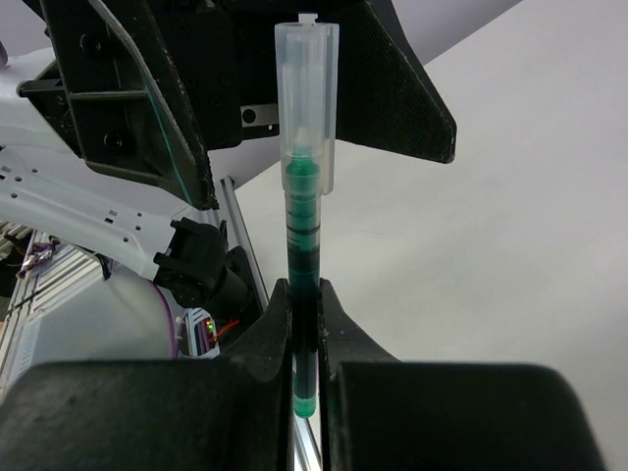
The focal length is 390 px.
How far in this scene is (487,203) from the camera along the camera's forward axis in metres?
0.458

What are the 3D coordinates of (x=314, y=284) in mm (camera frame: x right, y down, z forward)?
(1, 15, 118)

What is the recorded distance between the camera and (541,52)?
1.870ft

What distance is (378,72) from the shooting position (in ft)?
0.431

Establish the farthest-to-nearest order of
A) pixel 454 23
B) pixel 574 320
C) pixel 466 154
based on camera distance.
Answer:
1. pixel 454 23
2. pixel 466 154
3. pixel 574 320

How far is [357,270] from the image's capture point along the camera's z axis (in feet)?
1.592

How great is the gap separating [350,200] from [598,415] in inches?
14.54

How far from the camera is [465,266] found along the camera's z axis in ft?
1.387

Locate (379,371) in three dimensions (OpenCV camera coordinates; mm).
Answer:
(6, 12, 34)

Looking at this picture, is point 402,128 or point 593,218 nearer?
point 402,128

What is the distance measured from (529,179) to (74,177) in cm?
53.6

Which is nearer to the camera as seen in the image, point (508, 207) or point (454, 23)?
point (508, 207)

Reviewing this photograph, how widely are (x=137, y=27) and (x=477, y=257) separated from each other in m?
0.406

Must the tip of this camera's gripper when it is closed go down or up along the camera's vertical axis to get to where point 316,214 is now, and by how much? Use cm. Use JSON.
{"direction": "up", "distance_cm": 2.7}

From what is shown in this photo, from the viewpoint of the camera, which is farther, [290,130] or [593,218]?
[593,218]

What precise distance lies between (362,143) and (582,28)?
62.3cm

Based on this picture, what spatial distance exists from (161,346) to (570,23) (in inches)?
30.89

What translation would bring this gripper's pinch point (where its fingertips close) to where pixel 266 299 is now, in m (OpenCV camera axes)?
(-0.061, 0.065, 0.374)

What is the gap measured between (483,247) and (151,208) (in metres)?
0.611

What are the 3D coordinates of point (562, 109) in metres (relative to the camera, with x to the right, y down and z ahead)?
(0.323, -0.164, 0.489)

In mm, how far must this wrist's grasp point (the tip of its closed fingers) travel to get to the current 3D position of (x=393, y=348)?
287

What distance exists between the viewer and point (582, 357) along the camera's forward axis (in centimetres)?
32.5

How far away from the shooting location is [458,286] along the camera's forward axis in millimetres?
413

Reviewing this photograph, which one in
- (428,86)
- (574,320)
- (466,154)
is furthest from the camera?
(466,154)

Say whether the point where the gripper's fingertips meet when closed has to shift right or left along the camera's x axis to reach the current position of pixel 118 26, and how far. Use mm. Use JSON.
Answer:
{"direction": "left", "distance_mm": 46}

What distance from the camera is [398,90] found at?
126mm

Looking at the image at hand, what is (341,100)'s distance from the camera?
0.153 m
